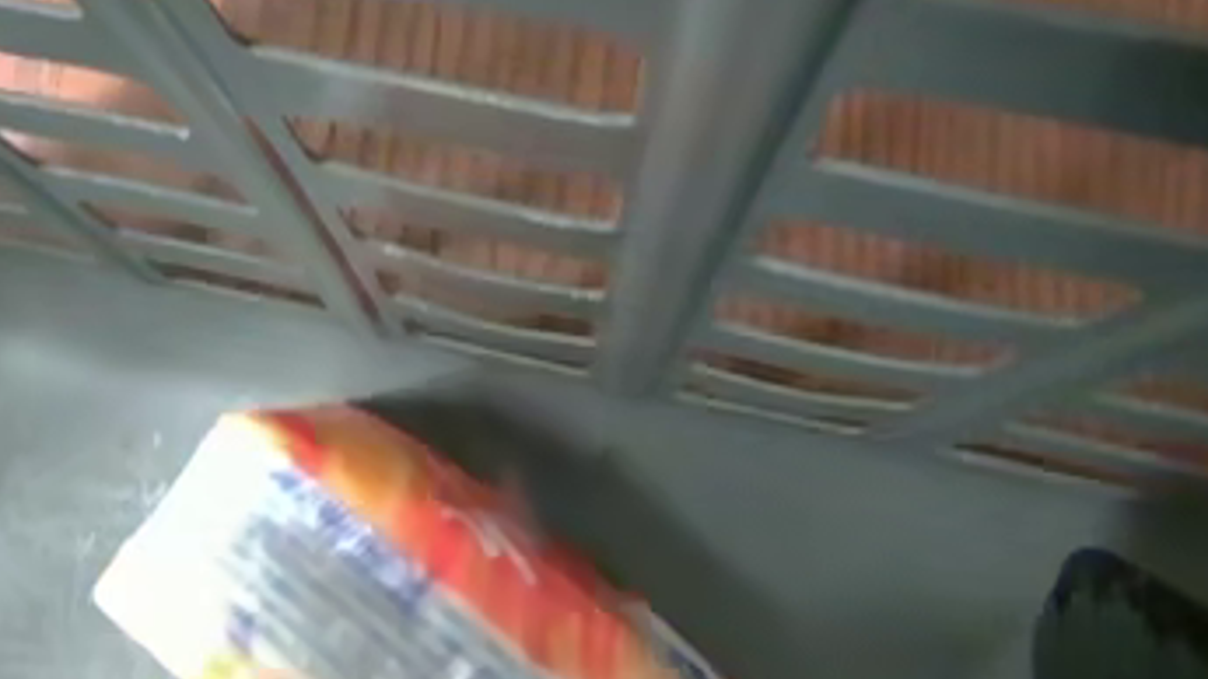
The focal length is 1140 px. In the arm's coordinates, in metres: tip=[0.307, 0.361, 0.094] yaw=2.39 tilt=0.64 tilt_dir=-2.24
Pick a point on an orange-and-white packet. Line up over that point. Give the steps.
Orange-and-white packet: pixel (414, 617)
Spot straight below the gripper: (502, 535)
Offset right in the image ≈ -0.009 m
Offset up in the image ≈ -0.007 m
Image right, in the arm's axes = (cos(yaw), sin(yaw)) = (cos(2.39), sin(2.39)) = (-0.731, 0.683)
Image up, in the arm's axes = (-sin(yaw), cos(yaw)) = (-0.683, -0.731)
Move = offset right * image right + offset up * image up = -0.009 * (-0.731, 0.683) + (-0.007) * (-0.683, -0.731) = (0.011, -0.001) m
New position = tip + move = (0.307, 0.361) + (0.011, -0.001) = (0.318, 0.360) m
Length of the move = sqrt(0.011^2 + (-0.001)^2) = 0.011 m
Lined up to begin with (within 0.02 m)? 0.011 < 0.02, so yes
